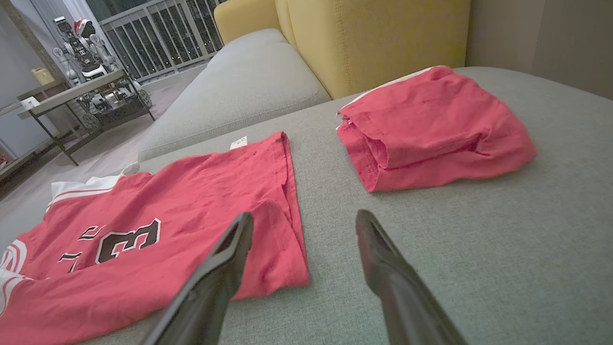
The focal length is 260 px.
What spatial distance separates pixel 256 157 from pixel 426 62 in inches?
18.92

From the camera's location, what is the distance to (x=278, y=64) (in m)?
0.917

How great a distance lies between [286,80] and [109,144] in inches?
77.10

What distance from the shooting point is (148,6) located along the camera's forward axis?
299.5cm

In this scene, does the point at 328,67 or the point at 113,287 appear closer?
the point at 113,287

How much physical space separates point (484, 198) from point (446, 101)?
0.120 m

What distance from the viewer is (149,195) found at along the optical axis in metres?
0.308

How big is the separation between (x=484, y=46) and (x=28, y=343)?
2.721ft

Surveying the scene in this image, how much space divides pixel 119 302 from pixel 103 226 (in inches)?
6.28

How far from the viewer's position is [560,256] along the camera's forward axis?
0.163 meters

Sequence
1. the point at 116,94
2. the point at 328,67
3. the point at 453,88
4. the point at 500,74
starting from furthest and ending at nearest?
the point at 116,94 > the point at 328,67 > the point at 500,74 > the point at 453,88

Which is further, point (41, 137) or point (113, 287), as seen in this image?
point (41, 137)

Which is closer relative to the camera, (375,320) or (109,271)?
(375,320)

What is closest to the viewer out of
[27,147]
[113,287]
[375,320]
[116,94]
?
[375,320]

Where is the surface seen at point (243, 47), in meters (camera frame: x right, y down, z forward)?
(-0.374, -0.737, 1.518)

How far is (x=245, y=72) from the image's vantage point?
0.937m

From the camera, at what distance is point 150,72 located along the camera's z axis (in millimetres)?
3363

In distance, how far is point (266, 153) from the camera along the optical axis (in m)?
0.329

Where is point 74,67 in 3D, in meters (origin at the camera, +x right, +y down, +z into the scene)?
(-2.126, -0.969, 2.247)

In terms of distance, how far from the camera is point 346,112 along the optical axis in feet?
0.971

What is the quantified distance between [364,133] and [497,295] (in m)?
0.160

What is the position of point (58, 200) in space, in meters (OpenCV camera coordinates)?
(-0.362, 0.042, 0.357)

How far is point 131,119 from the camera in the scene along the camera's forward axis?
7.300ft
